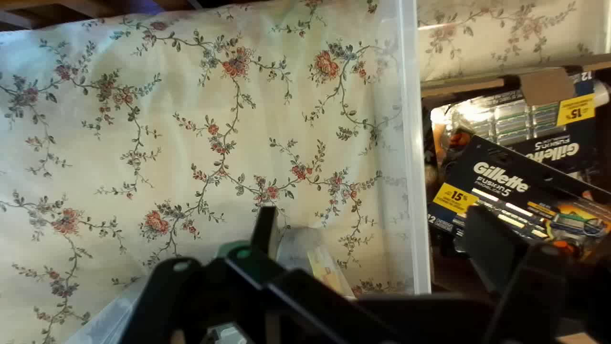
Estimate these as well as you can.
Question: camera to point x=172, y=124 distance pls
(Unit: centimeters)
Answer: About 47.8 cm from the camera.

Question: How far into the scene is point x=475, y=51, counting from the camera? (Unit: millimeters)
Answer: About 479 mm from the camera.

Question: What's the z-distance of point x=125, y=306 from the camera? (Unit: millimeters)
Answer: Around 471 mm.

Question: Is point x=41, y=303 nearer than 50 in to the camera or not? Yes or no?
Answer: yes

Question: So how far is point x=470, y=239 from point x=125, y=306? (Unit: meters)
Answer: They're about 0.472 m apart.

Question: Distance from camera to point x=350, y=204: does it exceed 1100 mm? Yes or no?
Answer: no

